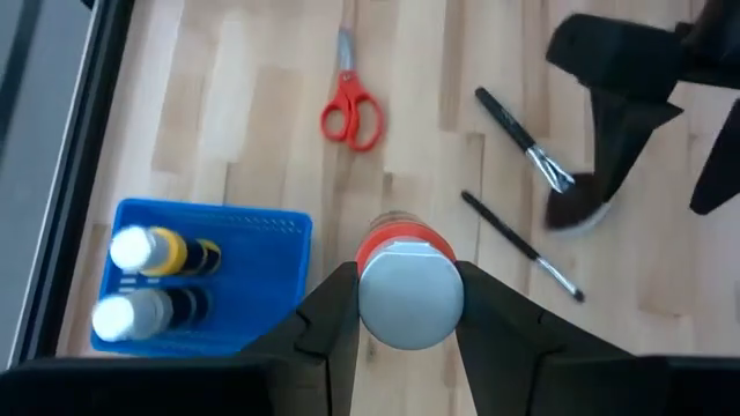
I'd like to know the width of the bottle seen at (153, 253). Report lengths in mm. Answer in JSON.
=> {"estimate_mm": 32}
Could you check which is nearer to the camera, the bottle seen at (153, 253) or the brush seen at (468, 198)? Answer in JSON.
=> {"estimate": "bottle"}
